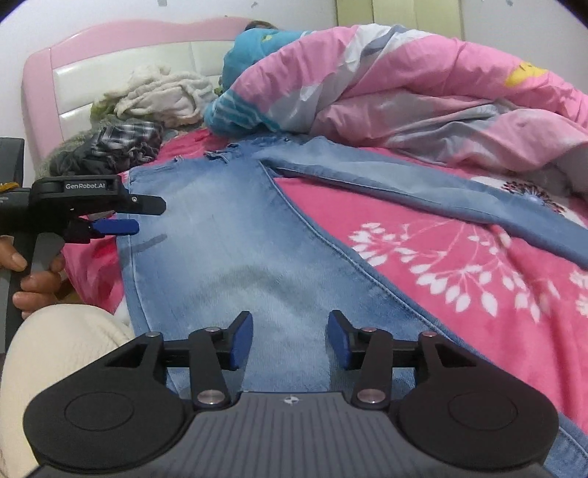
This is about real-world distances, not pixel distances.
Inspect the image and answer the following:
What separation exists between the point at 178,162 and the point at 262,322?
0.39 metres

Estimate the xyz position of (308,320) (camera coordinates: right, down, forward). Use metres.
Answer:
(0.010, 0.040, 0.164)

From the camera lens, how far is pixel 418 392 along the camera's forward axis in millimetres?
56

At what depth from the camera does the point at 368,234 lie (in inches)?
9.96

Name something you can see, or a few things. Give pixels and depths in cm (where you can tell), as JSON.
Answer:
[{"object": "cream fluffy towel", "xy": [165, 96], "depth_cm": 68.4}, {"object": "pink headboard", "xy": [44, 74]}]

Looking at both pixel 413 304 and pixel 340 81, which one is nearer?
pixel 413 304

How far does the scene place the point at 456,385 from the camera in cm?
5.5

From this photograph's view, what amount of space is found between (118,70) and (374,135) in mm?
938

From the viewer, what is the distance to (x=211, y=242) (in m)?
0.24

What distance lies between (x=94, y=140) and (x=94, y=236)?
41.4cm

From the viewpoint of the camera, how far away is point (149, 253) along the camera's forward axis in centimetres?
23.5

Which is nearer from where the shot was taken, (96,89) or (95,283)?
(95,283)

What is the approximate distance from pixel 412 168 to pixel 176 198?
332 millimetres

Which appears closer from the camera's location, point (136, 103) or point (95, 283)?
point (95, 283)

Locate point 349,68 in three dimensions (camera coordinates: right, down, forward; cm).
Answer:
(10.7, -34.2, 42.4)

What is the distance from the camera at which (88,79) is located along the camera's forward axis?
2.087 feet

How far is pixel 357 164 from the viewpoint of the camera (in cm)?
38.3

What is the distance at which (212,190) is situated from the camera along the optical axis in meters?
0.32
